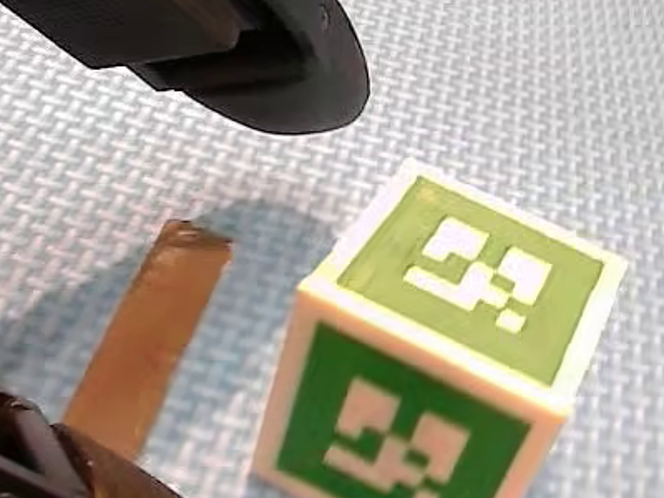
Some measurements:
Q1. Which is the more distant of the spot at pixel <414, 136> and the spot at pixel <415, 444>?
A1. The spot at pixel <414, 136> is further.

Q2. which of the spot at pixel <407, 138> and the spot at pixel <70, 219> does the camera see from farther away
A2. The spot at pixel <407, 138> is farther.

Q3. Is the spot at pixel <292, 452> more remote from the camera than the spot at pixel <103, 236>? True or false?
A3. False

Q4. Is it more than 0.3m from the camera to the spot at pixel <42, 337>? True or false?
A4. False

